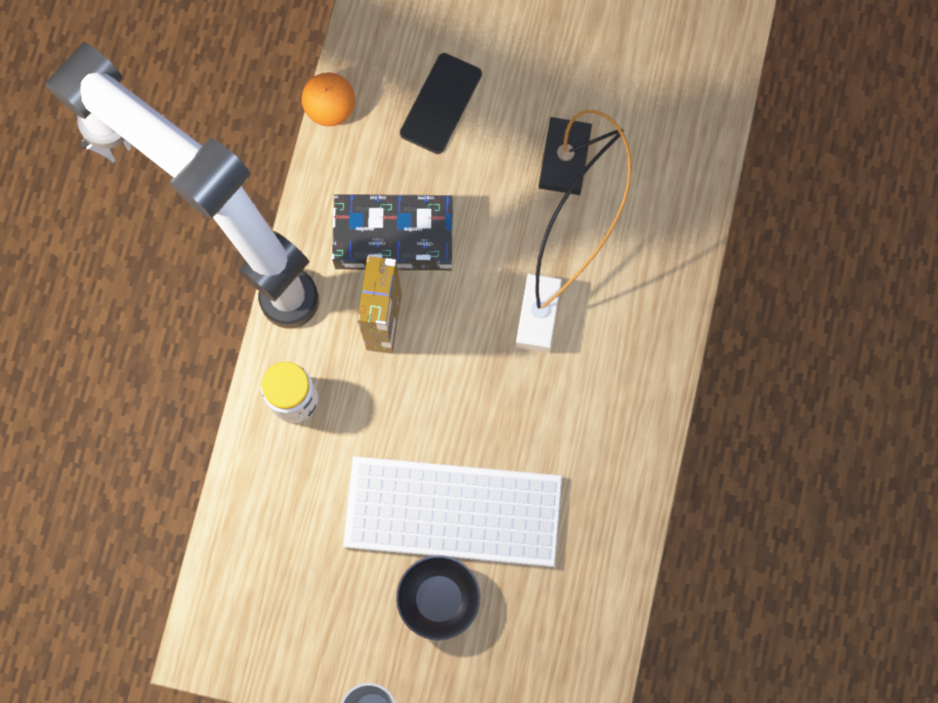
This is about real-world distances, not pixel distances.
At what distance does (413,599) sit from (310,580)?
0.150m

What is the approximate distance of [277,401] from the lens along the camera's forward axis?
7.060 feet

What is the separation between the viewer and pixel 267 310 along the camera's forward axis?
2261 mm

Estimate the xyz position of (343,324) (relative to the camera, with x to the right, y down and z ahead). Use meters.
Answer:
(-0.185, -0.040, 2.292)

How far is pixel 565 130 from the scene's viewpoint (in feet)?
7.642

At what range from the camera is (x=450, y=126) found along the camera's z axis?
2349 millimetres

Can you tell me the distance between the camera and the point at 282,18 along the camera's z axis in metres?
3.311

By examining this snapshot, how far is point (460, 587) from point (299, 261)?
20.31 inches

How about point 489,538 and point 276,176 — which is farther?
point 276,176

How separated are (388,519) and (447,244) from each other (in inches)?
15.98

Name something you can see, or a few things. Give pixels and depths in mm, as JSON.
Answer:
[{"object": "phone", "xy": [441, 103], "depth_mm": 2357}, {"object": "box", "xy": [379, 305], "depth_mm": 2103}]

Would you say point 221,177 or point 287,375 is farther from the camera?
point 287,375

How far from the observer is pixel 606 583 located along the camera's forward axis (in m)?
2.212

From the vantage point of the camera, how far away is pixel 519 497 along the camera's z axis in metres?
2.221

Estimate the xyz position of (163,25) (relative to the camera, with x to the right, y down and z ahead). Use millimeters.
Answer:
(-648, -692, 3308)

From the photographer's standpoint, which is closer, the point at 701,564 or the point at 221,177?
the point at 221,177

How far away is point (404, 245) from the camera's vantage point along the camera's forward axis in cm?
226.0

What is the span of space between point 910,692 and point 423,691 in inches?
49.29
